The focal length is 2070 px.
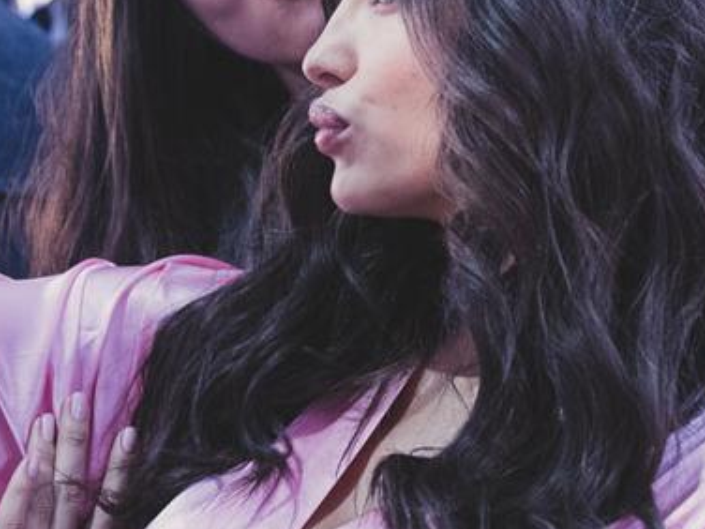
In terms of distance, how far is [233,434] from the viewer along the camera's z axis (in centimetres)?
112

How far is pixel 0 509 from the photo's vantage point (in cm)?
110

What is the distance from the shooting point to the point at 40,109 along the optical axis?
1717 mm

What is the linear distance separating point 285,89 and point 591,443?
2.23 ft

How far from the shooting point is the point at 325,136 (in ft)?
3.45

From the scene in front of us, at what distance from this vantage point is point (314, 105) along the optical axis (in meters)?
1.07

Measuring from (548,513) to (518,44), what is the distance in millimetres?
223

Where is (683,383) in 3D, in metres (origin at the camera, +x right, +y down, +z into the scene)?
(0.16, 0.06, 1.05)

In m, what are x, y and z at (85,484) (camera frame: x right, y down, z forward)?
(-0.15, 0.12, 1.13)

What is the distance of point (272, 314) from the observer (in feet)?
3.89

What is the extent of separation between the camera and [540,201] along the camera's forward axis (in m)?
1.01

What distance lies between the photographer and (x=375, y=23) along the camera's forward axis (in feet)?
3.43

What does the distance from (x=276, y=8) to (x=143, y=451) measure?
50 centimetres

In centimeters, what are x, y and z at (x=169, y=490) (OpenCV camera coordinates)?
(-10, 12, 112)

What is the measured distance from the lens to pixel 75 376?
3.87 feet

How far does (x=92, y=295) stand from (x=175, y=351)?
63 millimetres

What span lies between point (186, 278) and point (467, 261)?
28 cm
